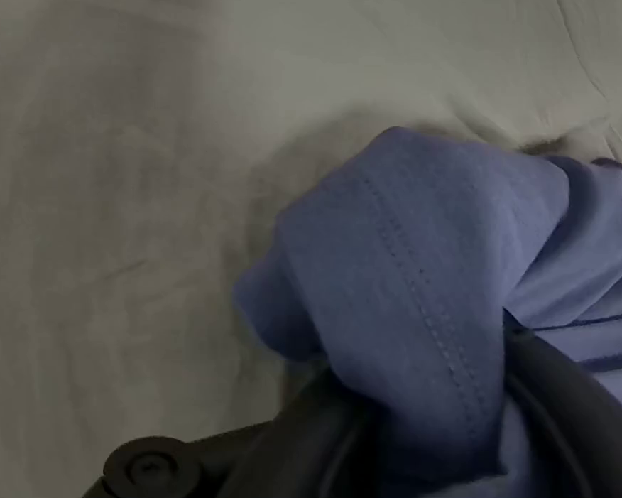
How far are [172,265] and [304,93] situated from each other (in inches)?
2.34

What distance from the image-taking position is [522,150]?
5.97 inches

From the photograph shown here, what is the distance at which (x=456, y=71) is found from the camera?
13.6cm

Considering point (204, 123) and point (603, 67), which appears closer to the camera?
point (204, 123)

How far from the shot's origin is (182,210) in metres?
0.100

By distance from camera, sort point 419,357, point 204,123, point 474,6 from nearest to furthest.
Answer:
point 419,357, point 204,123, point 474,6

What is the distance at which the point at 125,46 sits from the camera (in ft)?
0.299

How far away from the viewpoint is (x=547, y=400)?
0.066 meters

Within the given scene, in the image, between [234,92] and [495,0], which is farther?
[495,0]

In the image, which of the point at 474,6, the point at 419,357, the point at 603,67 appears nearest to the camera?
the point at 419,357

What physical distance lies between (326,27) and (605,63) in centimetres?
21.2

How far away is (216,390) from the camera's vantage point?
0.336 ft

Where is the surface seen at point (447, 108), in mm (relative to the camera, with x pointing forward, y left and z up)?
(134, -49, 51)

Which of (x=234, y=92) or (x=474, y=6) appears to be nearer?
(x=234, y=92)

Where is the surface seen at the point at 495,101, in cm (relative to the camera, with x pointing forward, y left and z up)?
(14.5, -7.5, 6.0)

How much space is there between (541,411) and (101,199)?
103mm

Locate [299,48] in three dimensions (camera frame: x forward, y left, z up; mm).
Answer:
(110, 6, 58)

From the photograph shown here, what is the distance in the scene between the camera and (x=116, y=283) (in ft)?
0.305

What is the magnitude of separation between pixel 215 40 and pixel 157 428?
0.327ft

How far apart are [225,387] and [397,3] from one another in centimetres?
13.5

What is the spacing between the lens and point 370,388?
3.36 inches

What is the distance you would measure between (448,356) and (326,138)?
6.9 cm

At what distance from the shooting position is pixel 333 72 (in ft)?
0.378
